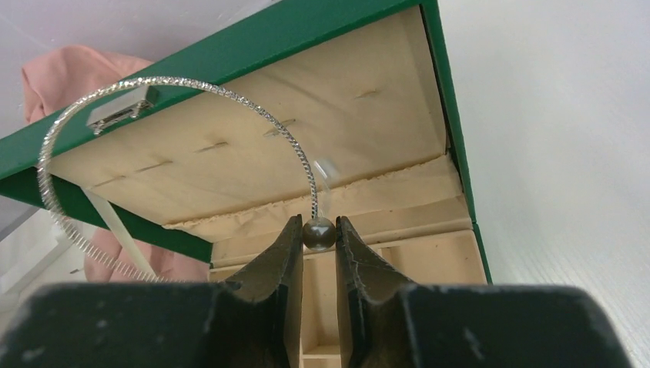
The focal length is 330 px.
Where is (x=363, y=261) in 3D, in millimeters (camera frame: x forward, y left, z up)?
(92, -11, -21)

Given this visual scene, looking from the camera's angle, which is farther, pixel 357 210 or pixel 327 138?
pixel 357 210

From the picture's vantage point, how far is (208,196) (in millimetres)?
222

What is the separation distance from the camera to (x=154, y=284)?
0.034 metres

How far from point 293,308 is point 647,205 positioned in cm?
27.7

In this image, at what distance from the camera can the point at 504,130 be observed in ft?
0.903

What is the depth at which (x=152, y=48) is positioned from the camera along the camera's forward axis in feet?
1.335

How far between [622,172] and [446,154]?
160 millimetres

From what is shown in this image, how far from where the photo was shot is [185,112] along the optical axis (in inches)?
5.94

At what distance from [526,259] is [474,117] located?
0.402 feet

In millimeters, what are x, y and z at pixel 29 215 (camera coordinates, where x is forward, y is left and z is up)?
(547, 492, -53)

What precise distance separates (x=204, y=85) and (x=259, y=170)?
0.293ft

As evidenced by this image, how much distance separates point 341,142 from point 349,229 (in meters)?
0.064

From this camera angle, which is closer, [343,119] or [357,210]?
[343,119]

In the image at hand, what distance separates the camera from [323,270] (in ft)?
1.020

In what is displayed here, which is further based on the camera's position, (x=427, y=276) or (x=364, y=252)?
(x=427, y=276)

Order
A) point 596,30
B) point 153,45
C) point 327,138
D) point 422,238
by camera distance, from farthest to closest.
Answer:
point 153,45
point 596,30
point 422,238
point 327,138

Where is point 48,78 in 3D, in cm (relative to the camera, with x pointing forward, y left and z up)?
(30.2, 25.5, 9.7)

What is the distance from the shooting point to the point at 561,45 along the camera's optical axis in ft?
0.887

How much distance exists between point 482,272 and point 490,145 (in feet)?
0.384

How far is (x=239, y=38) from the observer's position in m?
0.115

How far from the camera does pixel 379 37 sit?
4.57 inches

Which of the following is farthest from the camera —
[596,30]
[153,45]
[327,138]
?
[153,45]
